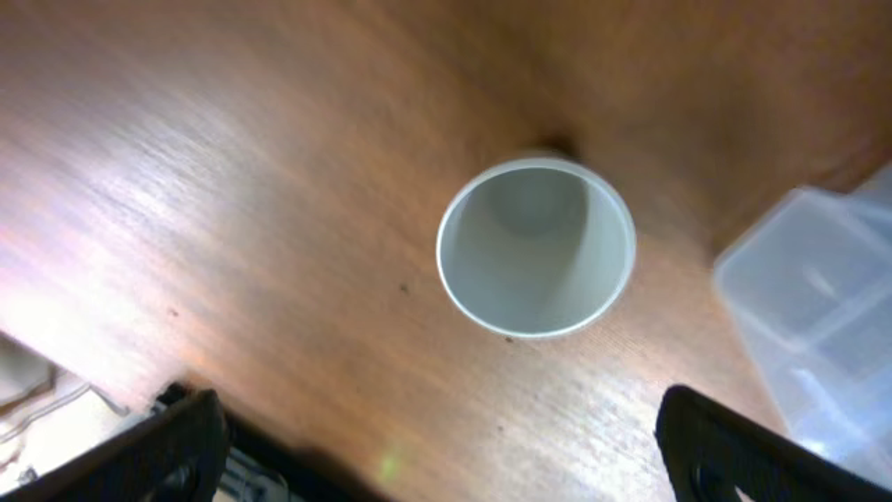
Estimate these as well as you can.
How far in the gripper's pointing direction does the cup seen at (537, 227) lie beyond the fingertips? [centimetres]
Approximately 16.1 centimeters.
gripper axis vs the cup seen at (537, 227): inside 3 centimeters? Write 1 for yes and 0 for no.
0
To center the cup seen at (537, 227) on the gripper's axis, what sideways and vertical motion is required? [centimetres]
Right by 5.0 centimeters; down by 2.6 centimeters.
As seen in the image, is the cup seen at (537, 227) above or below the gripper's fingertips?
Above.
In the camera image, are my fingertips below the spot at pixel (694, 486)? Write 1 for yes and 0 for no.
0.
